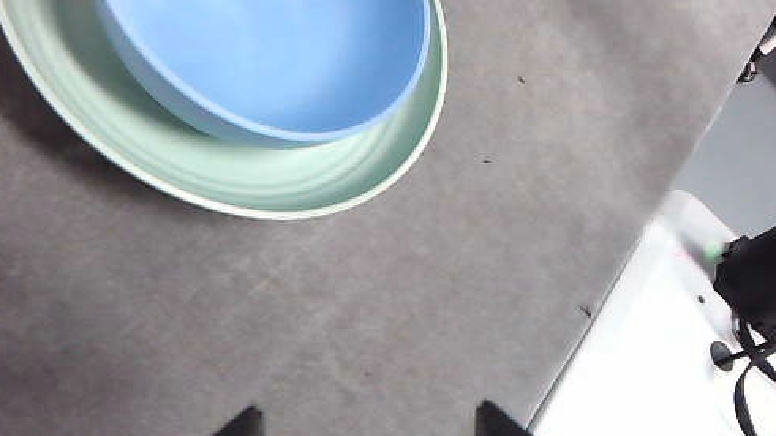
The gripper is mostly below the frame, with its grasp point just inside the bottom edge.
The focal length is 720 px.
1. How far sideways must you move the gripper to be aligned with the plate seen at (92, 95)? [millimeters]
Left 124 millimeters
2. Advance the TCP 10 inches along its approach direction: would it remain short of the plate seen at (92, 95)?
No
